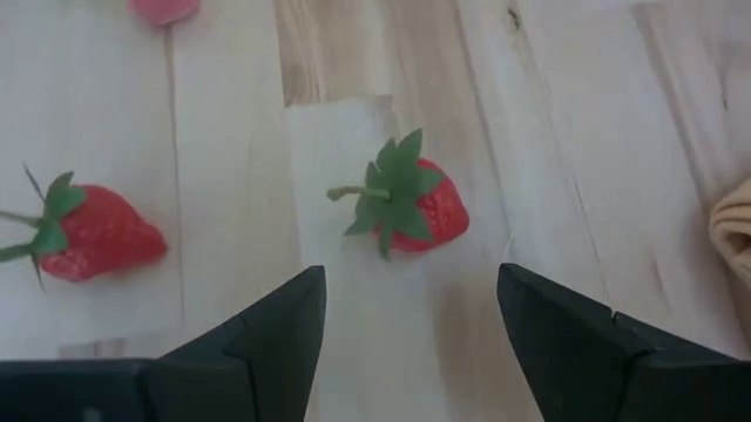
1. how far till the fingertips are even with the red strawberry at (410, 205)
roughly 1.8 centimetres
